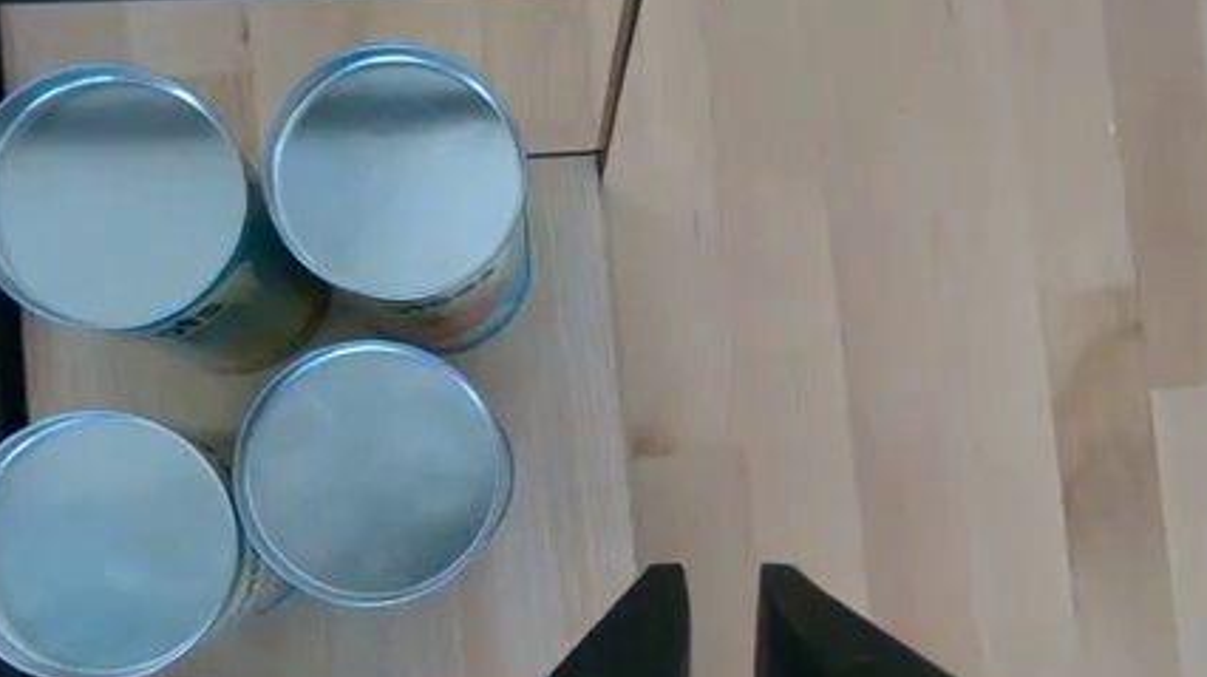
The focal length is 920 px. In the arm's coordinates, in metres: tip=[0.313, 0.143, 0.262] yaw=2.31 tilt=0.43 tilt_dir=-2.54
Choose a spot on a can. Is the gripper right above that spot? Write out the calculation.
Can: pixel (395, 162)
Spot straight below the gripper: (634, 533)
Error right in the image ~ -0.070 m
Error up in the image ~ 0.101 m
Image right, in the arm's axes = (cos(yaw), sin(yaw)) = (cos(2.31), sin(2.31)) = (-0.674, 0.739)
Image up, in the arm's axes = (-sin(yaw), cos(yaw)) = (-0.739, -0.674)
Move = error right * image right + error up * image up = -0.070 * (-0.674, 0.739) + 0.101 * (-0.739, -0.674) = (-0.027, -0.120) m
New position = tip + move = (0.313, 0.143) + (-0.027, -0.120) = (0.286, 0.023) m
Length of the move = sqrt((-0.027)**2 + (-0.120)**2) = 0.123 m
Lined up (within 0.02 m)? 0.123 >= 0.02, so no
